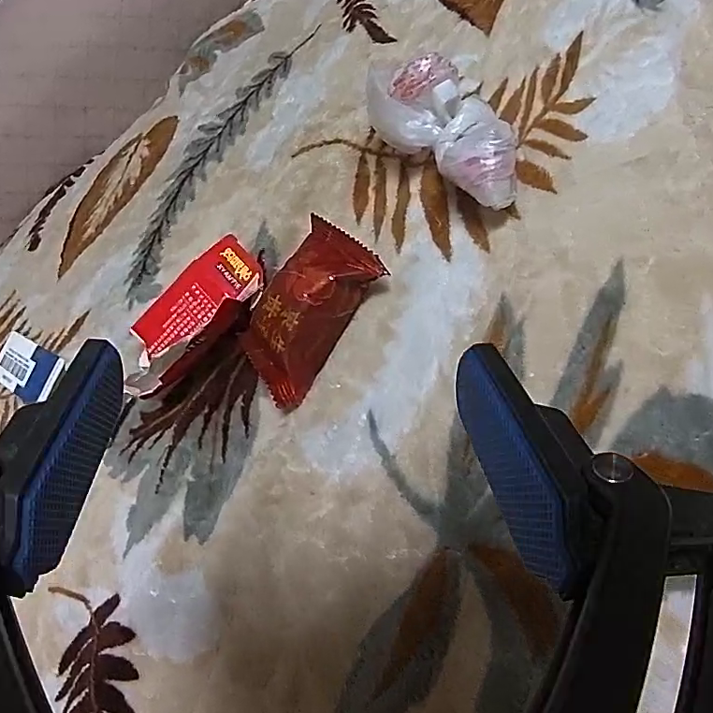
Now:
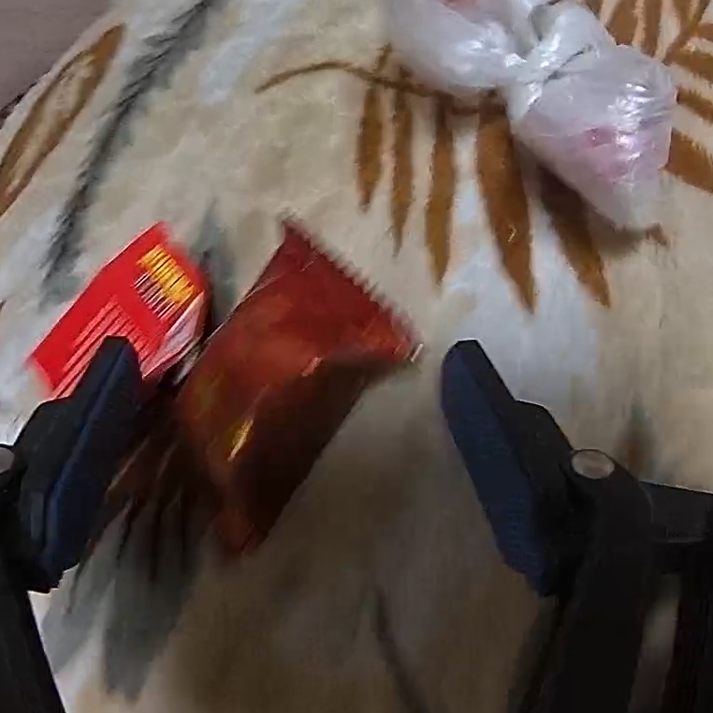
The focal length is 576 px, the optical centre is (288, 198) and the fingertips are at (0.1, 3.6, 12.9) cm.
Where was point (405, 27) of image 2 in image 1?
[380, 116]
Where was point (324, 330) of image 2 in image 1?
[338, 263]
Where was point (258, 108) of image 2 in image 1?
[291, 168]
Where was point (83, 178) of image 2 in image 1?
[156, 223]
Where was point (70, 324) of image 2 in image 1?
[159, 308]
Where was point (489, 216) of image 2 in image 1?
[426, 216]
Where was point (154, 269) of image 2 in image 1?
[229, 260]
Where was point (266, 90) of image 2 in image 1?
[296, 157]
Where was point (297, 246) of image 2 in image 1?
[322, 227]
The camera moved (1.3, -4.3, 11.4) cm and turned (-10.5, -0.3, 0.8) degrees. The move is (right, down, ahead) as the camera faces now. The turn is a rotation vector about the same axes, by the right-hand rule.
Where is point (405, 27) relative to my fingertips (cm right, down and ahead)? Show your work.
Match in image 1: (380, 116)
Lens distortion: too large to triangulate
Depth by eye ≈ 14.1 cm
Right of the camera ≈ 3.0 cm
Down from the camera ≈ -4.4 cm
From the fingertips = (right, down, depth) - fingertips = (3.0, -4.4, 14.1) - (0.1, 3.6, 12.9) = (2.9, -8.0, 1.2) cm
Between the fingers? no
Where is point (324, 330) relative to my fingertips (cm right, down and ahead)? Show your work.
Match in image 1: (338, 263)
Lens distortion: small
Corrected for the turn = (338, 263) rotated by (10.5, 0.3, -0.8) degrees = (341, 156)
Disparity in y = 156 - 330 = -174 px
Pixels from centre = 156 - 198 = -42 px
Depth = (focal length · move down - pixels from centre · move ahead) / disparity = (576 · (-4.3) - (-42) · 11.4) / (-174) = (-2476.8 - (-478.8)) / (-174) = -1998 / (-174) = 11.5 cm
Right of the camera = (x - centre x) · depth / focal length = (324 - 288) · 11.5 / 576 = 0.7 cm
Down from the camera = (y - centre y) · depth / focal length = (330 - 198) · 11.5 / 576 = 2.6 cm
From the fingertips = (right, down, depth) - fingertips = (0.7, 2.6, 11.5) - (0.1, 3.6, 12.9) = (0.6, -1.0, -1.4) cm
Between the fingers? maybe
